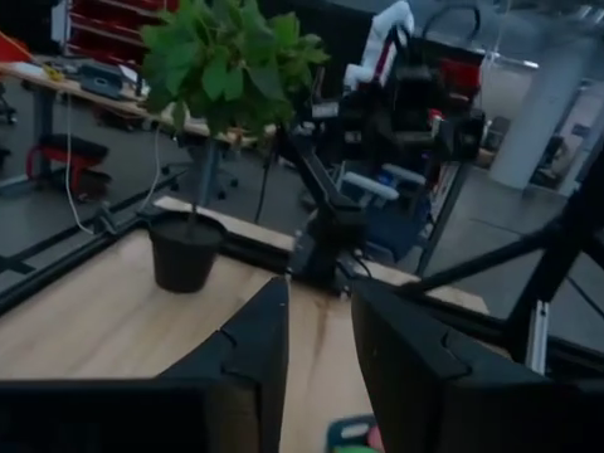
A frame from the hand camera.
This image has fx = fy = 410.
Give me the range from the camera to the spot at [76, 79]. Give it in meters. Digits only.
2.3
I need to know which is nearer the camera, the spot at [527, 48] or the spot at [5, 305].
spot at [5, 305]
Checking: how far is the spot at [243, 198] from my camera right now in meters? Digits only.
3.6
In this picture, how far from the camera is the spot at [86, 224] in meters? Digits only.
2.5
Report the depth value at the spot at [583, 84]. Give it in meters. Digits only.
4.8
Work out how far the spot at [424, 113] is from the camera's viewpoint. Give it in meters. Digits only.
0.6
